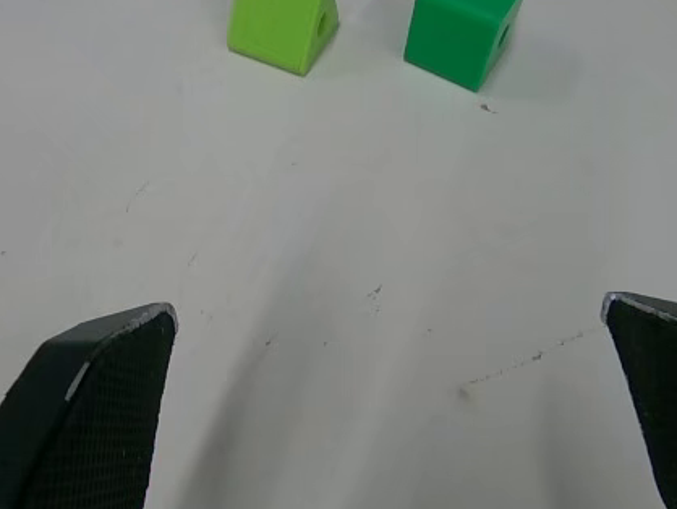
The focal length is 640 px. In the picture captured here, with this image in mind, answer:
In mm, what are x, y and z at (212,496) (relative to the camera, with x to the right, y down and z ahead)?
(-29, 56, 145)

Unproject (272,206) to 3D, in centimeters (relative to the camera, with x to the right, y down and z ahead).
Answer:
(-2.0, -1.4, 19.4)

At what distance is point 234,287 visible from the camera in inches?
6.94

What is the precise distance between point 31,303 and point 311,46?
12.0 centimetres

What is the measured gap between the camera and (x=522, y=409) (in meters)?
0.163

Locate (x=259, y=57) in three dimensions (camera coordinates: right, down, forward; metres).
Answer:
(-0.027, -0.068, 0.222)

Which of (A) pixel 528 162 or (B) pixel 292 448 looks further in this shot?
(A) pixel 528 162

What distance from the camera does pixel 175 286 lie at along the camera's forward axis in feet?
0.574

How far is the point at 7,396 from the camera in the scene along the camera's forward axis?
66mm

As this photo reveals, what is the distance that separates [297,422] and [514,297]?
72 millimetres

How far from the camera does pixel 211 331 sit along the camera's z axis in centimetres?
16.8

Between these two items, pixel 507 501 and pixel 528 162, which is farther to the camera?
pixel 528 162

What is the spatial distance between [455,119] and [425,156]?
0.023m

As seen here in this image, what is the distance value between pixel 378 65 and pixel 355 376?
0.409 feet

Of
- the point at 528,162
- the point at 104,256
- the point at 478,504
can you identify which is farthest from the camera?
the point at 528,162

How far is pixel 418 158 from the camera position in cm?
21.2

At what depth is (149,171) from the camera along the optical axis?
0.197m

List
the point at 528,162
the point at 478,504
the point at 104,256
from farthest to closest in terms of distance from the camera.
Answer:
the point at 528,162 → the point at 104,256 → the point at 478,504

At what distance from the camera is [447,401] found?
0.163 metres

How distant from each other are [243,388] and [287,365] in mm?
13

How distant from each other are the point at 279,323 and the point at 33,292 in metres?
0.067

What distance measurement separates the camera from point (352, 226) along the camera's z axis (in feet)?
0.632
